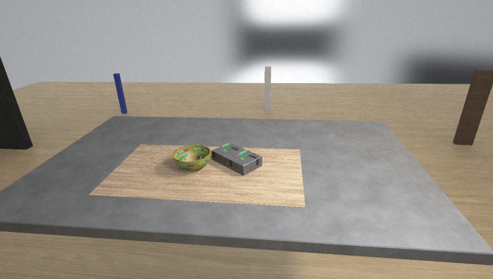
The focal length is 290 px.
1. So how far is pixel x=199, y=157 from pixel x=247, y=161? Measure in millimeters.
158
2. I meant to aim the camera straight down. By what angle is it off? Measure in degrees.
65
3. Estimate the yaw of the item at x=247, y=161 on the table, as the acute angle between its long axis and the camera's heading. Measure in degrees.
44
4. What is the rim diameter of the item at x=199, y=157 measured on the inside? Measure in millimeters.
100
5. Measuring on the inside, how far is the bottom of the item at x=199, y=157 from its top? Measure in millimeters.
43
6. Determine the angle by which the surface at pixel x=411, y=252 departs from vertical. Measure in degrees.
1
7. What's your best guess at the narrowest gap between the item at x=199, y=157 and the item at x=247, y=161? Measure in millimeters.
12
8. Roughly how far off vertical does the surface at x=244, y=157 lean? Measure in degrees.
90
